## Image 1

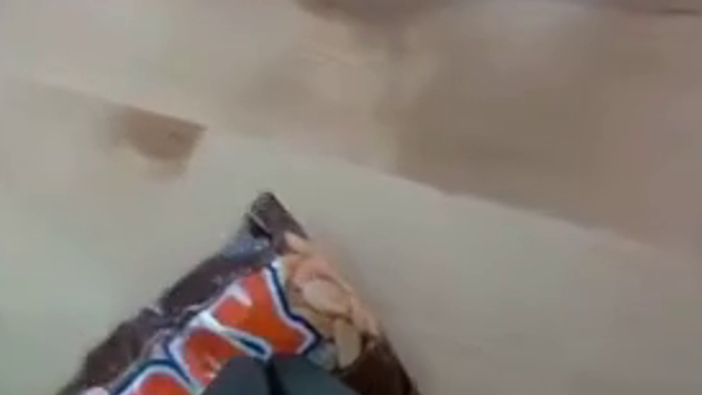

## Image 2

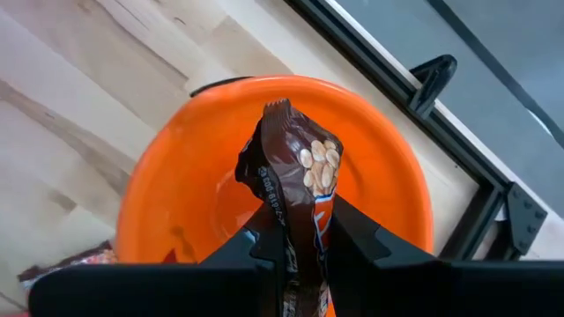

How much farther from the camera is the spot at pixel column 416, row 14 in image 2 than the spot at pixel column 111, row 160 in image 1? 1.204 metres
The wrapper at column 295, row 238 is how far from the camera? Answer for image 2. 0.080 metres
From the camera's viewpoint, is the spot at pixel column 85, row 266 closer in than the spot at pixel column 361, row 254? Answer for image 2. yes
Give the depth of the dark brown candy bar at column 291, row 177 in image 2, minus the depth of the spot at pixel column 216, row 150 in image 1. -0.071 metres
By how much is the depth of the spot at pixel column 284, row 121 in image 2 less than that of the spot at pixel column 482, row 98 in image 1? 0.055 metres
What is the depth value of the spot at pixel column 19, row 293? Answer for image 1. 0.148 metres
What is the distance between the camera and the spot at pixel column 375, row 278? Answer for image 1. 0.133 metres
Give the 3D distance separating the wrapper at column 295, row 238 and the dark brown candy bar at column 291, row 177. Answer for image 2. 0.017 metres
